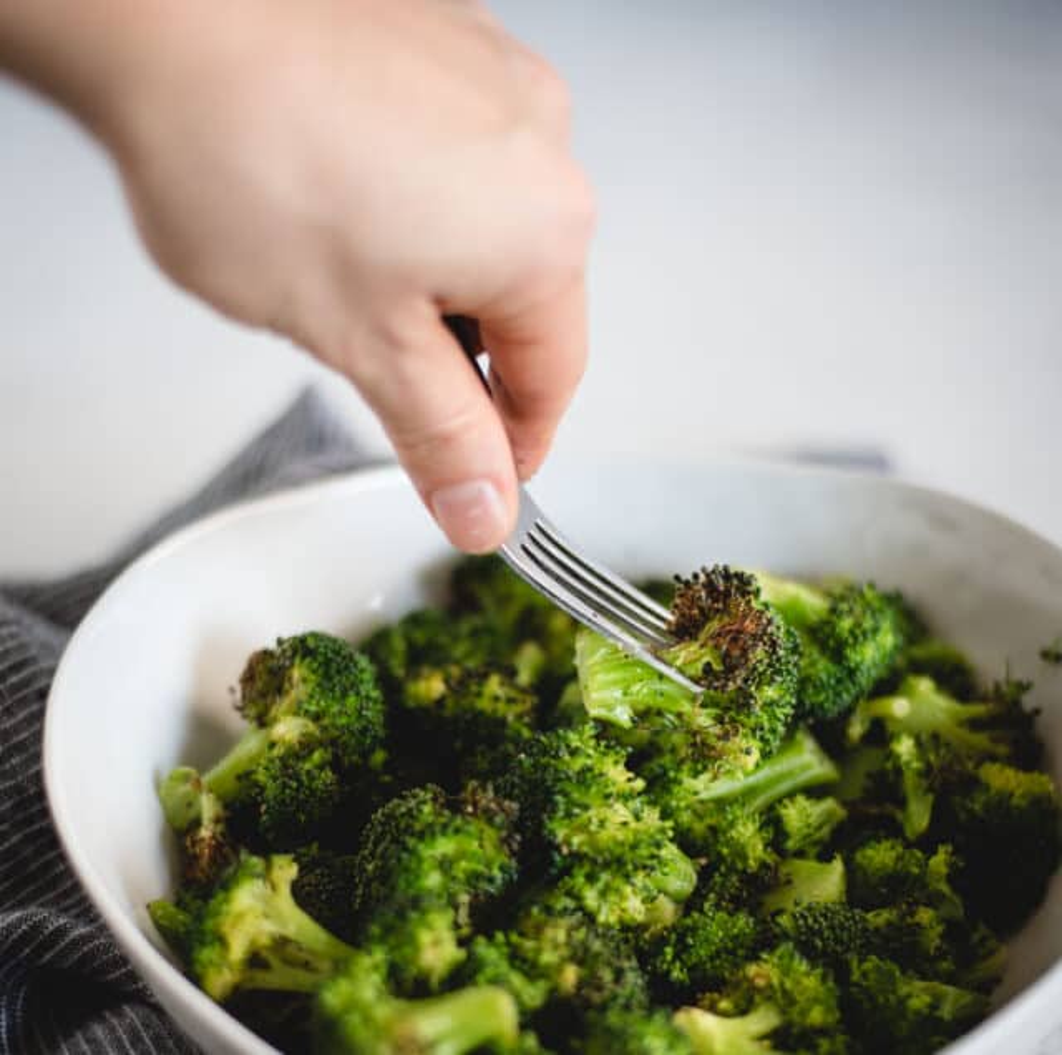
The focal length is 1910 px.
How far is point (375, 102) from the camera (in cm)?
35.8
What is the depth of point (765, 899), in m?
0.467
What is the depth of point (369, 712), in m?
0.499
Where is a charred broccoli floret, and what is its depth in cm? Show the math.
Position in the image: (284, 752)
Edge pixels: (188, 868), (364, 656)
Apparent span = √((364 - 188)² + (868 - 656)²) = 276 px
Physical span ≈ 7.0 cm
Distance = focal length · physical span / apparent span = 1910 · 7.0 / 276 = 48.4 cm
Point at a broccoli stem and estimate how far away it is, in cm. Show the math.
Position in the image: (777, 775)
Edge pixels: (702, 800), (828, 757)
Apparent span = √((828 - 702)² + (800 - 757)²) = 133 px
Physical span ≈ 3.4 cm
Distance = focal length · physical span / apparent span = 1910 · 3.4 / 133 = 48.8 cm
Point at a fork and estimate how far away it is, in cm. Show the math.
Position in the image: (578, 568)
Edge pixels: (445, 319), (697, 694)
Apparent span = √((697 - 445)² + (694 - 319)²) = 452 px
Physical span ≈ 11.4 cm
Distance = focal length · physical span / apparent span = 1910 · 11.4 / 452 = 48.2 cm
